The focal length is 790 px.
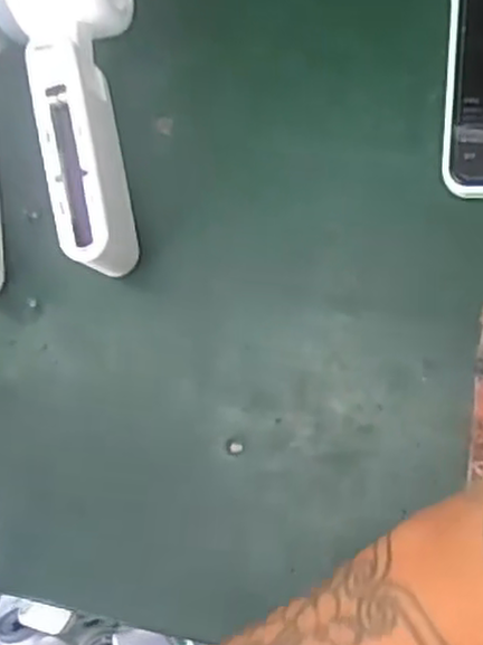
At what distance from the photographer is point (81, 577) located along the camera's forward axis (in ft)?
1.247

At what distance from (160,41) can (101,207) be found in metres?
0.101

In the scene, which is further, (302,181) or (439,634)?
(302,181)

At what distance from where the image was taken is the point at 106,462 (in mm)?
394

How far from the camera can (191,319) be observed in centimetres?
39.6

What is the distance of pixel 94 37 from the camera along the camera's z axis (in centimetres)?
41.1

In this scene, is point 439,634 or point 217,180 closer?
point 439,634

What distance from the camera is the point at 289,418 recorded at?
36.9cm

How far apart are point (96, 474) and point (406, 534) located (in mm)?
188

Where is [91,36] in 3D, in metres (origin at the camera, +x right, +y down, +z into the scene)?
(-0.067, -0.130, 0.405)

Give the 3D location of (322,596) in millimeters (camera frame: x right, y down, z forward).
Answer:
(27, 93, 259)

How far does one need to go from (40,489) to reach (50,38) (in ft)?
0.680

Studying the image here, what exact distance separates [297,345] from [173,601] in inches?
5.32

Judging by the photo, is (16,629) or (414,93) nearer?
(414,93)

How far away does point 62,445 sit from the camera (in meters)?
0.400

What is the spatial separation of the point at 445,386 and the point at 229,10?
0.697 feet

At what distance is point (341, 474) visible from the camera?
35.6 cm

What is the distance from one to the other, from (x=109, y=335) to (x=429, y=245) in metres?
0.163

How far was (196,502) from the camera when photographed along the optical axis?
0.377 meters

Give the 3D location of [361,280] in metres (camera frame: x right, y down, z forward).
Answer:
(0.057, -0.019, 0.372)

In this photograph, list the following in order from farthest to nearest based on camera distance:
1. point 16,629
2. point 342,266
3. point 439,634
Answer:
point 16,629, point 342,266, point 439,634

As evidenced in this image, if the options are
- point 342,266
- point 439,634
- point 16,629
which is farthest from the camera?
point 16,629

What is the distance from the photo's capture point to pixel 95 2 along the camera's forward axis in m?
0.399
